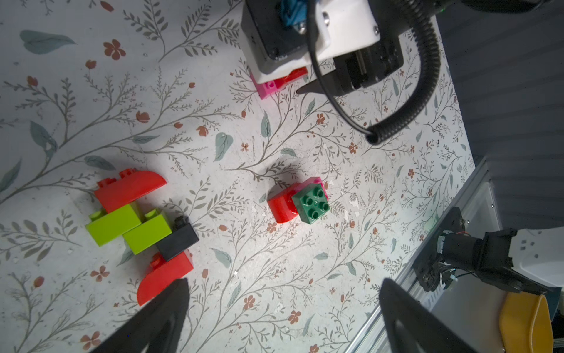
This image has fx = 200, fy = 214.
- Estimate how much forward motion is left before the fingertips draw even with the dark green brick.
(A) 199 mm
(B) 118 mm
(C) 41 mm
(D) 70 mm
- (B)
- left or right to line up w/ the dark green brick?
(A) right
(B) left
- (A)
